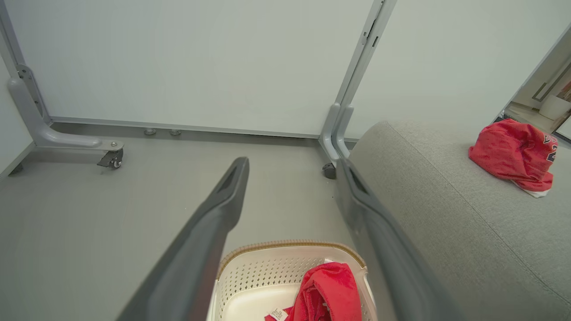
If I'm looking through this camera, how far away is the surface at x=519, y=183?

39.4 centimeters

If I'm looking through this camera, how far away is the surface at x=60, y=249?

44.0 centimeters

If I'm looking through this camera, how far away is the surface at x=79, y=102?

62.0 centimeters

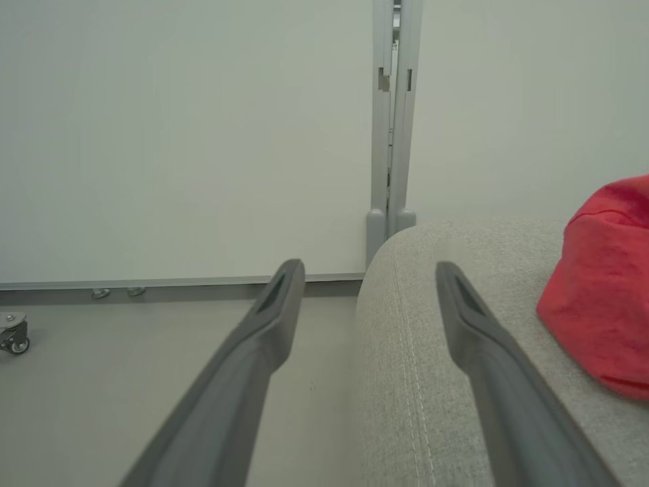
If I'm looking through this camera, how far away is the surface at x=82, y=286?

78.5 centimeters

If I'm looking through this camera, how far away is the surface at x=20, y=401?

59.5 centimeters

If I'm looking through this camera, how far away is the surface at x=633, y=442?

12.8 centimeters

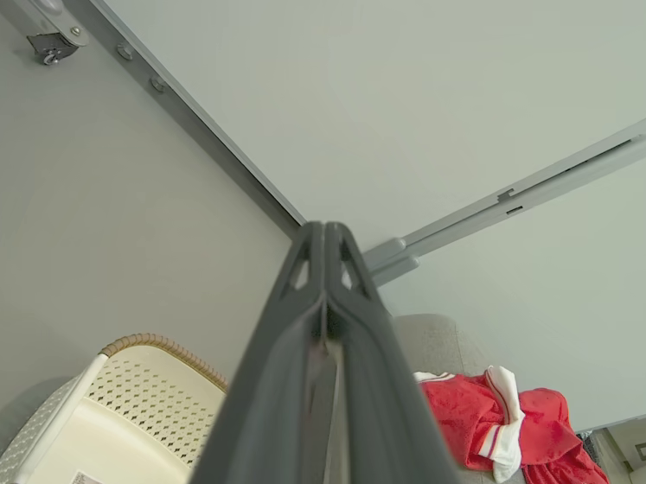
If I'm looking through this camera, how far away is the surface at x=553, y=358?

120.6 centimeters

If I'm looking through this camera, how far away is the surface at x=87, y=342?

52.8 centimeters

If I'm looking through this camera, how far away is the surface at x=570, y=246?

95.6 centimeters

